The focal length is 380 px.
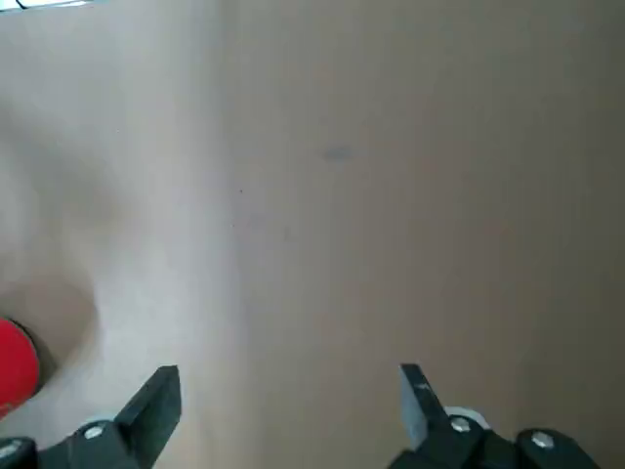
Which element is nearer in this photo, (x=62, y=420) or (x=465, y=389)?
(x=465, y=389)

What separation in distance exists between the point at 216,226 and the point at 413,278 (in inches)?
12.77

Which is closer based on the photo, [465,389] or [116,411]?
[465,389]

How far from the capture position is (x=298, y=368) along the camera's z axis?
0.633 meters

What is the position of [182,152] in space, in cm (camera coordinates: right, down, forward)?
(-20.5, -13.0, 58.7)

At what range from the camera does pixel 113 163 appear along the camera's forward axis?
1.955 feet

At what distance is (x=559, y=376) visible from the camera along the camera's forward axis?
0.611 m

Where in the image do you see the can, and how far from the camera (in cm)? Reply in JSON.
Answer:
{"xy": [15, 375], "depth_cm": 60.6}

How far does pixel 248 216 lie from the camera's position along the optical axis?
0.598m

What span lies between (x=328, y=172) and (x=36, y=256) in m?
0.506

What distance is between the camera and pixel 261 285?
614mm

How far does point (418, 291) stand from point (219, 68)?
18.12 inches

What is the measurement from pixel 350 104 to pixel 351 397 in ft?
1.558

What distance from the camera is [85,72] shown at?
57.6 centimetres

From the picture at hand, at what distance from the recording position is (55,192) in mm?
608

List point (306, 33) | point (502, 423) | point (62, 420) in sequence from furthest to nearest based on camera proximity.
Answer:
1. point (62, 420)
2. point (502, 423)
3. point (306, 33)

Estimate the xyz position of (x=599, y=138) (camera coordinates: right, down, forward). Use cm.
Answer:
(42.0, -14.4, 55.2)

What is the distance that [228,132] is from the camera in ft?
1.900
